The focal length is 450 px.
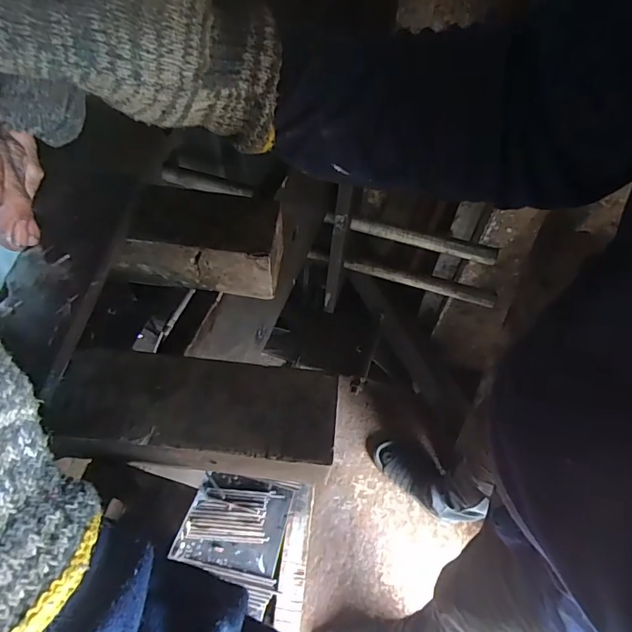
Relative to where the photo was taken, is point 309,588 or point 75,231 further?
point 309,588

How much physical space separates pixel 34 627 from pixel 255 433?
0.113m

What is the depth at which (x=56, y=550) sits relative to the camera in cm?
13.0

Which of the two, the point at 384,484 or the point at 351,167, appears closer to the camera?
the point at 351,167

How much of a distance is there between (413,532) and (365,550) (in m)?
0.131

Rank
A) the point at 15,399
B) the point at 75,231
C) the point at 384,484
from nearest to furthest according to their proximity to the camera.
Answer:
the point at 15,399 → the point at 75,231 → the point at 384,484

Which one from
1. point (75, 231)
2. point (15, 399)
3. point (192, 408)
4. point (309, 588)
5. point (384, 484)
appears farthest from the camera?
point (384, 484)

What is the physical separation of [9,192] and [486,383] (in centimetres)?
95.6

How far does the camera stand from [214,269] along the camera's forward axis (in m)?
0.294

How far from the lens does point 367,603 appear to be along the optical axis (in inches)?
41.53

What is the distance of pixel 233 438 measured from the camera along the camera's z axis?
0.711ft

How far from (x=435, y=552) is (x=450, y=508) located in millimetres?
155

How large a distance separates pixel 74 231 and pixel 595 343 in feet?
1.284

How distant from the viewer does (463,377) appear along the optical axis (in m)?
1.277

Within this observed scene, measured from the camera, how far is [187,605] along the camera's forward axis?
0.485 ft

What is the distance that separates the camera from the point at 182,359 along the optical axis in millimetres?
238

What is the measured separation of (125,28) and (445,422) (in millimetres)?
1233

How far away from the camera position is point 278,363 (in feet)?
2.975

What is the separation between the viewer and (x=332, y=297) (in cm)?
77.5

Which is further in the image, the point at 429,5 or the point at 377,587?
the point at 377,587

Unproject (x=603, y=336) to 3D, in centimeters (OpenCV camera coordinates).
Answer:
(23.1, 1.7, 36.1)

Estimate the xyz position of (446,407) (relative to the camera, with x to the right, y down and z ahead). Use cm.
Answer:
(37.0, 25.8, 126.9)

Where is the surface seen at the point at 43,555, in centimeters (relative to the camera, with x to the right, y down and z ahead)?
(-7.7, 6.8, 12.7)
